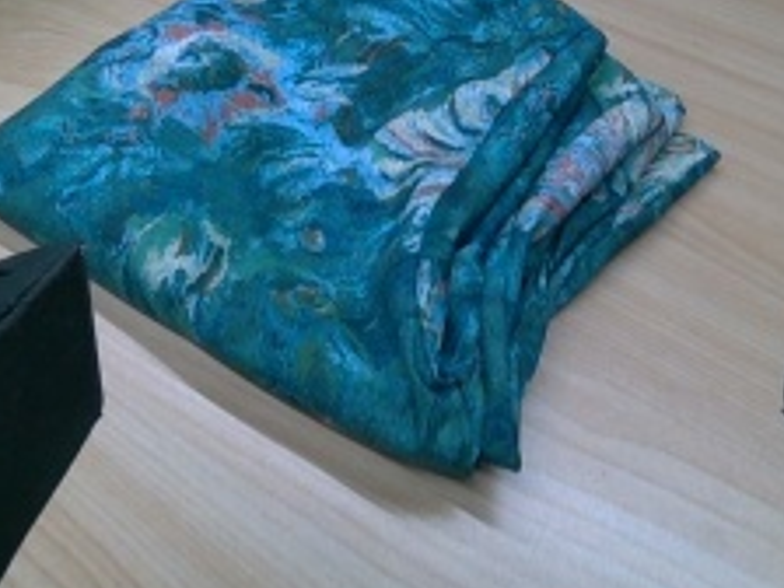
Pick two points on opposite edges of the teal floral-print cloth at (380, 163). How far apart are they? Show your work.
True size ≈ 18.9 cm
Edges: (155, 16), (577, 292)
Size in pixels = √((577 − 155)² + (292 − 16)²) = 504 px
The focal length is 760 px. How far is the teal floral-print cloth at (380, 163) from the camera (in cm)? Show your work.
Distance from the camera = focal length × true size / size in pixels = 760 × 18.9 / 504 = 28.5 cm
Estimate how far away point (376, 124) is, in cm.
28.7
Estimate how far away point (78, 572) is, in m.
0.187
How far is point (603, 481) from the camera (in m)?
0.213
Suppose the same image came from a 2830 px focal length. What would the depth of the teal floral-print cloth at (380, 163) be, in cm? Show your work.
Distance from the camera = focal length × true size / size in pixels = 2830 × 18.9 / 504 = 106.1 cm
